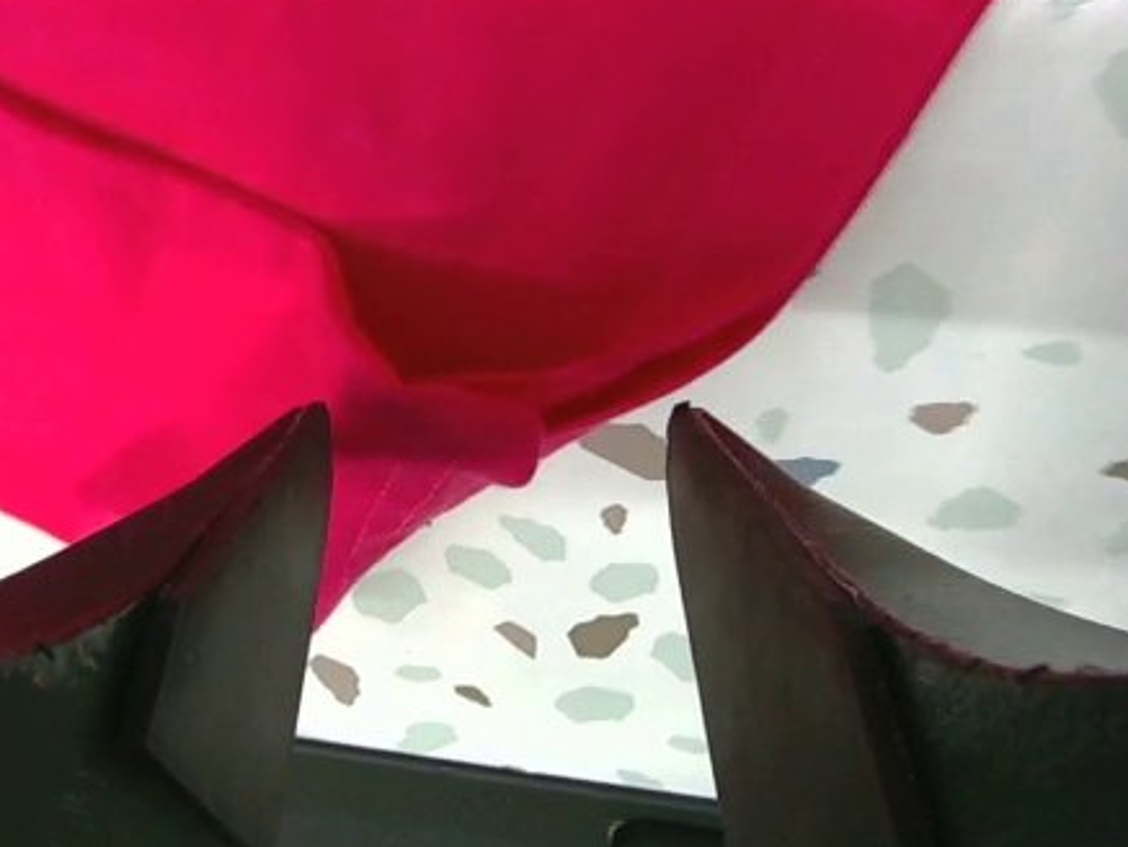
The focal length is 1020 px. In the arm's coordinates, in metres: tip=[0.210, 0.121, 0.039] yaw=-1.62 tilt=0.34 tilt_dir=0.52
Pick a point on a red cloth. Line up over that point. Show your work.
Red cloth: pixel (171, 60)
Spot straight below the gripper: (532, 316)
Error right in the picture ≈ -0.058 m
Error up in the picture ≈ 0.042 m
Picture right, in the arm's axes = (cos(yaw), sin(yaw)) = (cos(-1.62), sin(-1.62)) = (-0.049, -0.999)
Picture up, in the arm's axes = (-sin(yaw), cos(yaw)) = (0.999, -0.049)
Move = error right * picture right + error up * picture up = -0.058 * (-0.049, -0.999) + 0.042 * (0.999, -0.049) = (0.045, 0.056) m
Goal = tip + move = (0.210, 0.121) + (0.045, 0.056) = (0.255, 0.177) m
Length of the move = sqrt(0.045^2 + 0.056^2) = 0.072 m
Lined up already (within 0.02 m)? 0.072 >= 0.02, so no
